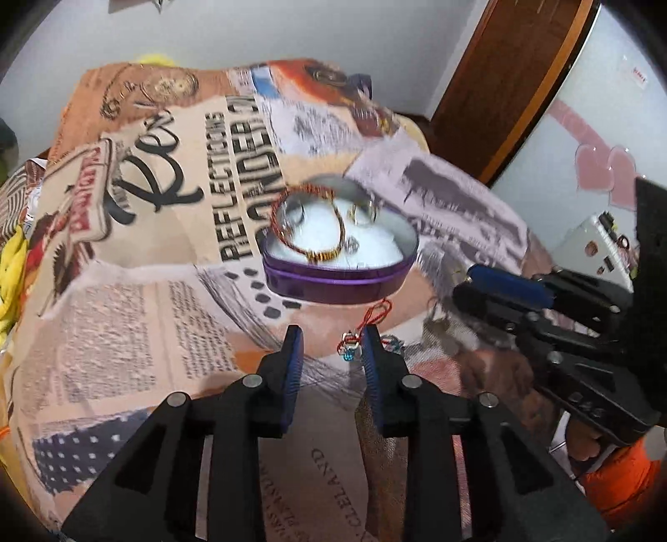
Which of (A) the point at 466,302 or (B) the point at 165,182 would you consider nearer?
(A) the point at 466,302

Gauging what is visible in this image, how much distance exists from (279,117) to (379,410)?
32.1 cm

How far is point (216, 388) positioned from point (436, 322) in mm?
147

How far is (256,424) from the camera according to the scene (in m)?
0.062

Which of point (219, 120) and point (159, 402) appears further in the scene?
point (219, 120)

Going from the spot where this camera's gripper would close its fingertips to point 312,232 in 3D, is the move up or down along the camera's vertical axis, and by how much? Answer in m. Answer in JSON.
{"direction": "up", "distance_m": 0.059}

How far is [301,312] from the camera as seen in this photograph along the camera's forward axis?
0.516 feet

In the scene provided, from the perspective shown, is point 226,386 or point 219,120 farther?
point 219,120

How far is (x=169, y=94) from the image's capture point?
1.075 feet

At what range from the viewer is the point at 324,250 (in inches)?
6.44

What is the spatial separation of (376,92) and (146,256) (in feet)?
6.244

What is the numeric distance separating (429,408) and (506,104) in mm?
2013

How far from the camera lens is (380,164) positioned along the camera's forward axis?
268mm

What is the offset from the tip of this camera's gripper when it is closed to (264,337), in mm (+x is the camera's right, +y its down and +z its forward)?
(-40, 5, 9)

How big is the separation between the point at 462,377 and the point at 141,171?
1.051 ft

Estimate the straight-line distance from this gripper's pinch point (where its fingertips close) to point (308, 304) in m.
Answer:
0.037

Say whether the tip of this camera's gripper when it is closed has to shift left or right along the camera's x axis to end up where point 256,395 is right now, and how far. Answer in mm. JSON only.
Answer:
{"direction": "left", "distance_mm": 24}

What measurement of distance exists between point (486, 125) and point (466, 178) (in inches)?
67.33

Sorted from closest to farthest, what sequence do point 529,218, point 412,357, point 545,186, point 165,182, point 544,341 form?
point 544,341, point 412,357, point 165,182, point 545,186, point 529,218

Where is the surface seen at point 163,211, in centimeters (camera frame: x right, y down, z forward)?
(-14.1, -4.7, 17.3)

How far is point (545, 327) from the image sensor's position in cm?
8.7

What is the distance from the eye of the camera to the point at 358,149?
28.6cm

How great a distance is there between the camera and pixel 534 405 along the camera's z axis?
0.449ft

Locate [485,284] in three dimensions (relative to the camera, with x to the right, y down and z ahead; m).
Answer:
(0.094, 0.009, 0.139)

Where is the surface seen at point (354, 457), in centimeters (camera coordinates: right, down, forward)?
(0.9, 8.9, 9.7)

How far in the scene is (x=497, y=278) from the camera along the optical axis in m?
0.133

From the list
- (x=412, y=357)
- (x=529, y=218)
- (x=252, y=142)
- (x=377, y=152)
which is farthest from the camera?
(x=529, y=218)
